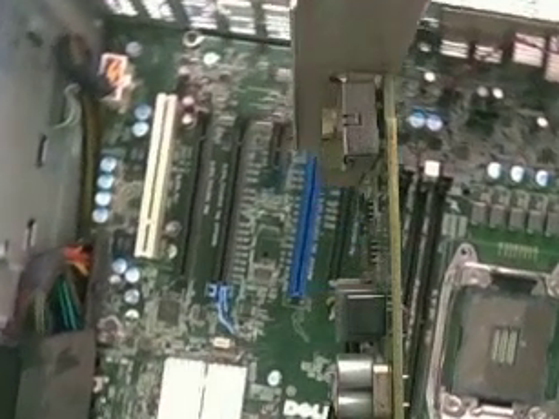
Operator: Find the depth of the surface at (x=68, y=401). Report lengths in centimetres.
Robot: About 33.2 cm
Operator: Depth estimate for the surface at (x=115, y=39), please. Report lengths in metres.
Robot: About 0.402 m
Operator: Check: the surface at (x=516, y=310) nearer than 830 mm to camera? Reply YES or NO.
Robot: YES
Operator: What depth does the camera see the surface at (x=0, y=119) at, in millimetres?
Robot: About 295 mm
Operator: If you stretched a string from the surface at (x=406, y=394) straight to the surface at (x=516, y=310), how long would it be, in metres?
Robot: About 0.075 m
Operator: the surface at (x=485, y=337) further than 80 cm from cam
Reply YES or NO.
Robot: NO
